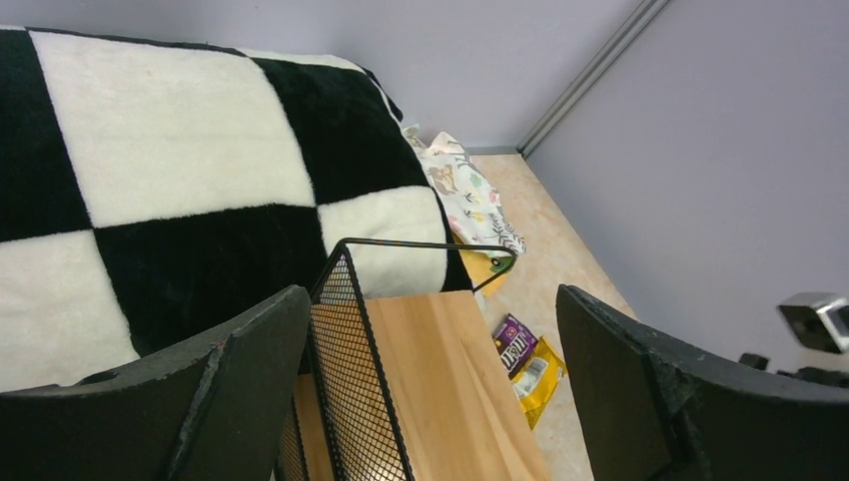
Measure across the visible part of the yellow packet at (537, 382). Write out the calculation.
Physical span: about 5.1 cm
Edge pixels: (518, 371), (553, 391)
Span in pixels = sqrt((553 - 518)^2 + (391 - 371)^2) = 40 px
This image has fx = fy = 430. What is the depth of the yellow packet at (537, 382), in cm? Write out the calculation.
Distance = focal length * physical span / span in pixels = 430 * 5.1 / 40 = 54.8 cm
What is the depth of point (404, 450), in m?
0.20
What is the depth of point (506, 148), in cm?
95.2
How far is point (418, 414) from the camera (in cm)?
29.8
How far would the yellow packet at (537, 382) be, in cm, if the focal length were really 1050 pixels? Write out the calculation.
Distance = focal length * physical span / span in pixels = 1050 * 5.1 / 40 = 133.9 cm
